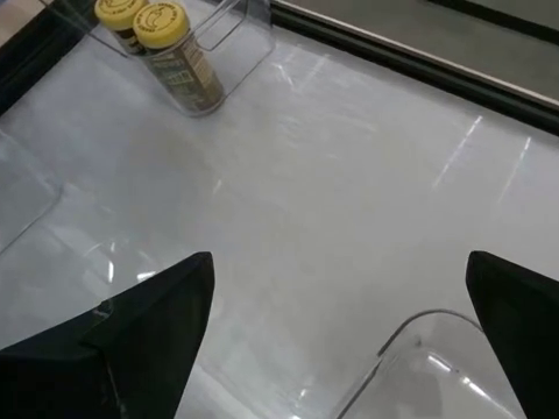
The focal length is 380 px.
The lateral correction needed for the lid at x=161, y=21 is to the left.
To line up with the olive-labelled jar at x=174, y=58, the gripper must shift left.
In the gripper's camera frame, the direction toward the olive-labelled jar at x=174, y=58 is up.
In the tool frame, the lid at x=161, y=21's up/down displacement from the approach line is 95mm up.
